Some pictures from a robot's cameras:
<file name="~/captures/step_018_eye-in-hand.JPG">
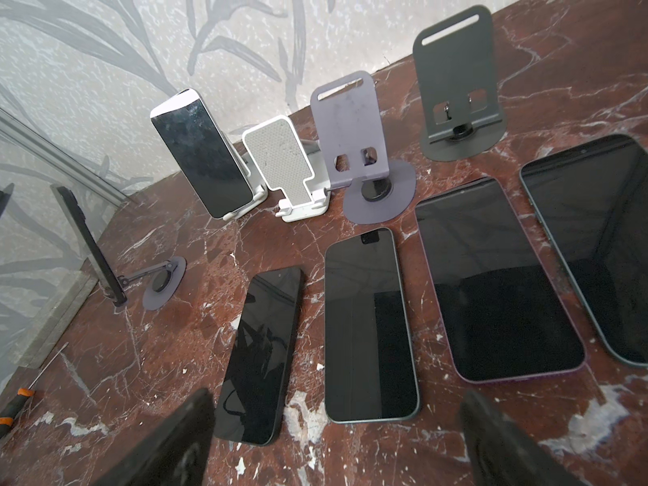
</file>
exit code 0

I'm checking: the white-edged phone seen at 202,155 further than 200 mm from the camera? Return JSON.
{"estimate": true}

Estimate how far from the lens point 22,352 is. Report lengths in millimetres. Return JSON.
{"estimate_mm": 471}

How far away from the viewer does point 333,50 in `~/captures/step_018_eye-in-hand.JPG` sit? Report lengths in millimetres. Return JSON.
{"estimate_mm": 462}

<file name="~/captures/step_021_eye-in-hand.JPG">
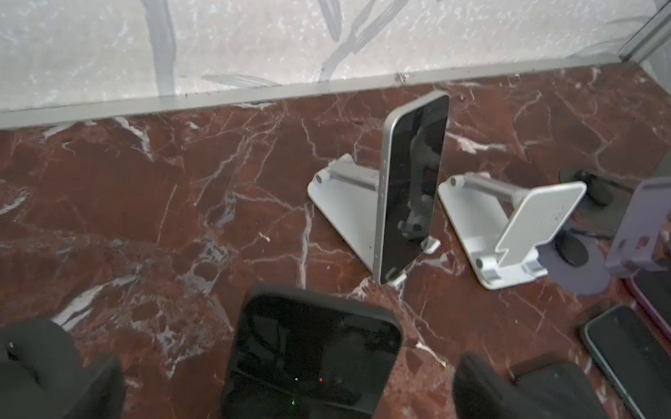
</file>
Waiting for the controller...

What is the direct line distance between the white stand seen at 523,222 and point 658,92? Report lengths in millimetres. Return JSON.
{"estimate_mm": 508}

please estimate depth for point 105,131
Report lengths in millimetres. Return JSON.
{"estimate_mm": 345}

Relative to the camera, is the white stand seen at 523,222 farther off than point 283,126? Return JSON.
{"estimate": false}

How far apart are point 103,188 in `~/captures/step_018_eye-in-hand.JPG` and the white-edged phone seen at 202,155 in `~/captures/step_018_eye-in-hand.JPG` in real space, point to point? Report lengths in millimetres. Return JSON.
{"estimate_mm": 597}

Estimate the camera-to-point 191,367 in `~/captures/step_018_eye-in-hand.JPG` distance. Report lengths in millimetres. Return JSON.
{"estimate_mm": 304}

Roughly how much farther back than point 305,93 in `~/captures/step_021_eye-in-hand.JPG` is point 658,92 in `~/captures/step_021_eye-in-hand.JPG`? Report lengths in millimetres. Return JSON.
{"estimate_mm": 197}

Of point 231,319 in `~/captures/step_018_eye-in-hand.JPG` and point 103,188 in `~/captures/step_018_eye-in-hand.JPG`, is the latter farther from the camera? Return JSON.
{"estimate": true}

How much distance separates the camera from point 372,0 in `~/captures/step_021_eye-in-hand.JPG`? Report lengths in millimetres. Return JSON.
{"estimate_mm": 418}

